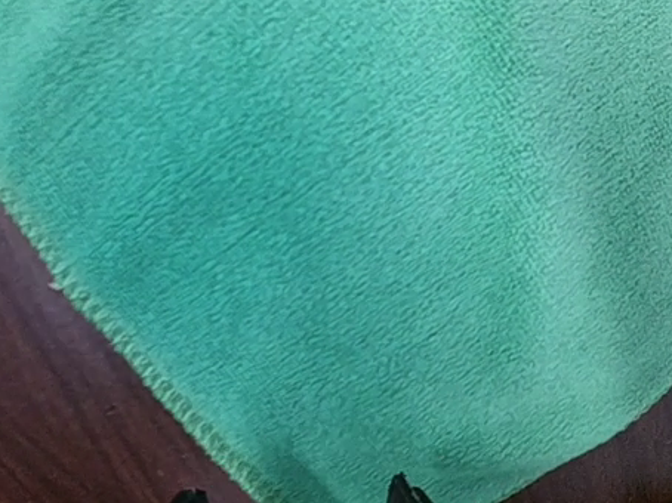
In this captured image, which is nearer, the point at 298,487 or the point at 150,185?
the point at 150,185

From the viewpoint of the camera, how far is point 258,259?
0.328ft

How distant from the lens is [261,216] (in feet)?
0.32

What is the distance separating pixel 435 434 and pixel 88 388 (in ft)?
0.28

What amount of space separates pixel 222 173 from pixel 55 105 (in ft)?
0.13

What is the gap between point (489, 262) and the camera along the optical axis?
0.10 m

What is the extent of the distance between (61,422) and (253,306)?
6.5cm

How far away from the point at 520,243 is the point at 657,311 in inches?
1.76

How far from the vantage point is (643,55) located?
0.289 ft

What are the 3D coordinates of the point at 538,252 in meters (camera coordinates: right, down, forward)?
(0.043, 0.000, 0.101)

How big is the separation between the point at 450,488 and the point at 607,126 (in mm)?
95

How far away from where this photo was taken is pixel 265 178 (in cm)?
9.5

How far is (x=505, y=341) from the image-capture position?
0.11 m

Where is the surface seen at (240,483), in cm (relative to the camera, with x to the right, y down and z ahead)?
(-2.4, 5.9, 11.8)

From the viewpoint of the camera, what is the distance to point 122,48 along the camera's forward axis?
8.6 cm

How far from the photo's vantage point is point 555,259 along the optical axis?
101 mm

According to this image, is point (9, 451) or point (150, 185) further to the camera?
point (9, 451)

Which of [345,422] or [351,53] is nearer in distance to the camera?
[351,53]

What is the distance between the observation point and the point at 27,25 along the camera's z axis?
0.274 feet

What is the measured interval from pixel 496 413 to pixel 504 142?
6.3 cm

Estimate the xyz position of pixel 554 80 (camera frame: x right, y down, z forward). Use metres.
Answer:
(0.044, -0.034, 0.090)
